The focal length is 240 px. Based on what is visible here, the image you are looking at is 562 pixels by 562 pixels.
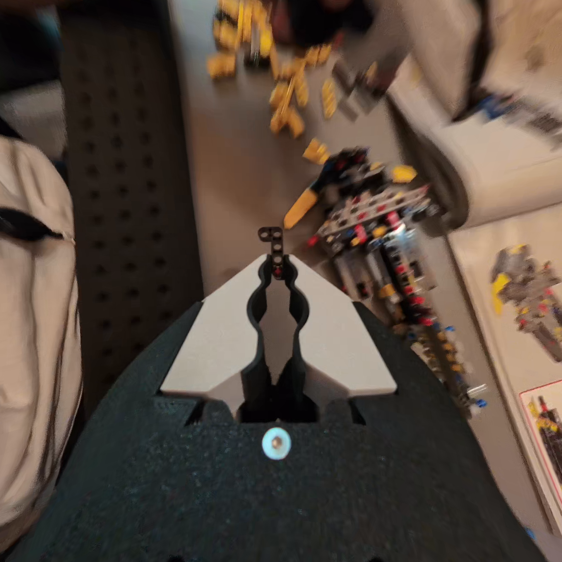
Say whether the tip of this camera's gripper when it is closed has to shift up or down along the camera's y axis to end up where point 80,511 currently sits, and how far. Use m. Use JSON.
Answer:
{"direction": "down", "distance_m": 0.055}

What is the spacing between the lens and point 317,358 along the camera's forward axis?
0.238ft

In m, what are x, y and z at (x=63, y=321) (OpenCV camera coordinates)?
(-0.187, 0.035, 0.203)

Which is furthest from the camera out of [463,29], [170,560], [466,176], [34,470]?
[34,470]

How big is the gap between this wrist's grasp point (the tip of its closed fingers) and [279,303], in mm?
67

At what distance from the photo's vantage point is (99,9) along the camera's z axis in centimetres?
20.9

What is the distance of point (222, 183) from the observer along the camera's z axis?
219mm

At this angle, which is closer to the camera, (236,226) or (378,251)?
(378,251)

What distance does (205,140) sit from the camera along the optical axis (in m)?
0.222

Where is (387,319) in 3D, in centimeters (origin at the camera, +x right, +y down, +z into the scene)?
(9.1, 3.3, 20.1)

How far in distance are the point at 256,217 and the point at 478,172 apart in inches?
7.04

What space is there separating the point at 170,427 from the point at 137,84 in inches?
10.65

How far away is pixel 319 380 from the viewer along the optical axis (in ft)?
0.220

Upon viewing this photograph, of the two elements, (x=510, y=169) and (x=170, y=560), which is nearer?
(x=170, y=560)

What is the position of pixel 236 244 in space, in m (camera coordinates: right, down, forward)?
(-0.040, -0.033, 0.214)

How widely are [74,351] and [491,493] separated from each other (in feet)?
0.919

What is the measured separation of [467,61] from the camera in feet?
0.295

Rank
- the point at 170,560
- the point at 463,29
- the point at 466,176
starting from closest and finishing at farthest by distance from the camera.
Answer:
1. the point at 170,560
2. the point at 463,29
3. the point at 466,176

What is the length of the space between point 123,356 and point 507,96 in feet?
1.291

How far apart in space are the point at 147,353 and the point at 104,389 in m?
0.154

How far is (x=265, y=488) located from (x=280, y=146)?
24.3cm

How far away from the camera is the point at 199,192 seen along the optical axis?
21.8 cm

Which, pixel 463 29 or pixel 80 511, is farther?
pixel 463 29

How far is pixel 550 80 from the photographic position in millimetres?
213

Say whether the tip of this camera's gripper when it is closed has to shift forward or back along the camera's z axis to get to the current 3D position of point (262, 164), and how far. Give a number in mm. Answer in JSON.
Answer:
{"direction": "forward", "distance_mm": 68}

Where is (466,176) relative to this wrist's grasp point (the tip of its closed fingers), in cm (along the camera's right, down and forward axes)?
(14.3, -6.5, 2.8)

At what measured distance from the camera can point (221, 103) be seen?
22.6 cm
